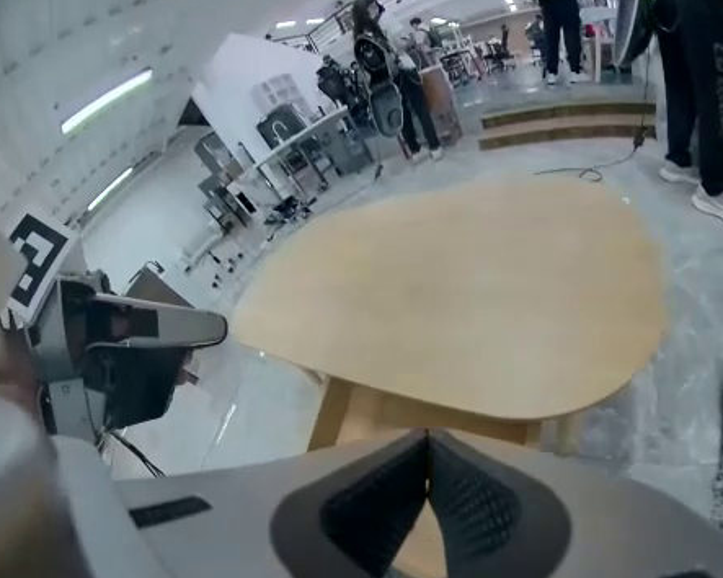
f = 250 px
**Question:** How far do you reckon pixel 346,167 is from the table at 456,293?
**Answer:** Approximately 3.47 meters.

**Question:** From this vantage point, how far off is the table at 456,293?
**Answer:** Approximately 0.33 meters.

**Question:** how far between pixel 413,173 and pixel 485,307
**Answer:** Approximately 2.14 meters.

**Question:** Looking at this photo, what's the depth of pixel 413,173?
**Answer:** Approximately 2.12 meters.

